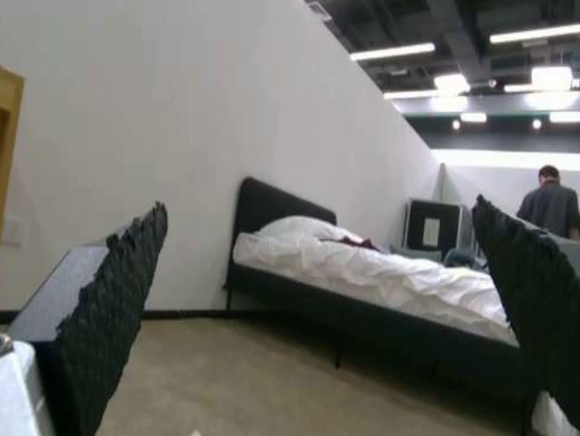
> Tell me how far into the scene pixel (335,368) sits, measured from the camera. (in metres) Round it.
The camera is 2.26 m from pixel (335,368).
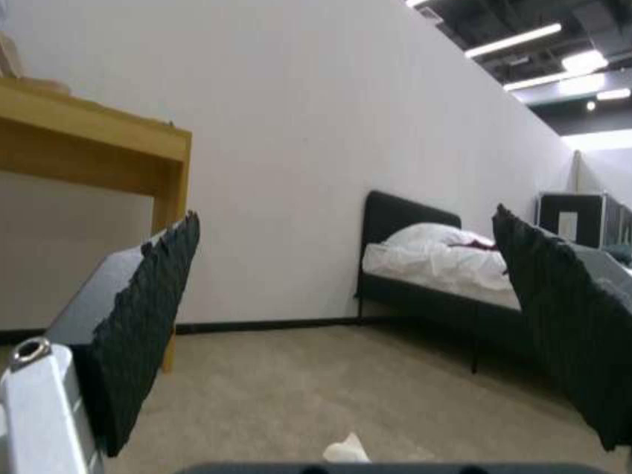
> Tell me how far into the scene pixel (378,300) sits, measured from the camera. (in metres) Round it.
The camera is 2.82 m from pixel (378,300).
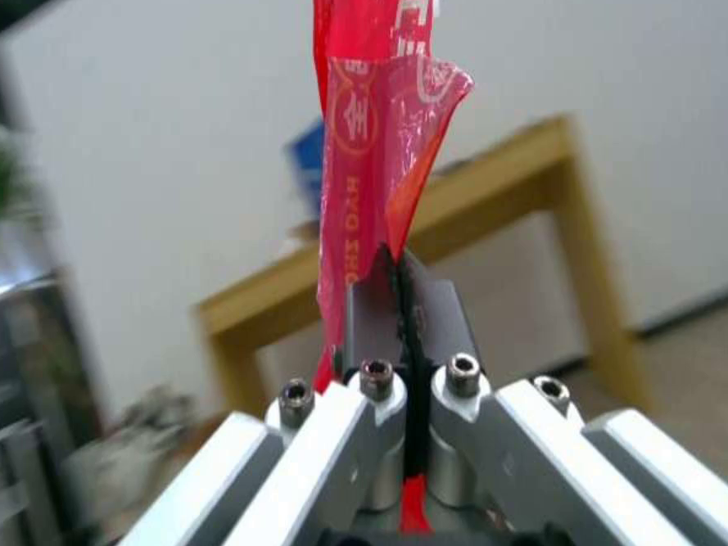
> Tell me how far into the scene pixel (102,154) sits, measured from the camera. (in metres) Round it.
The camera is 1.98 m from pixel (102,154).
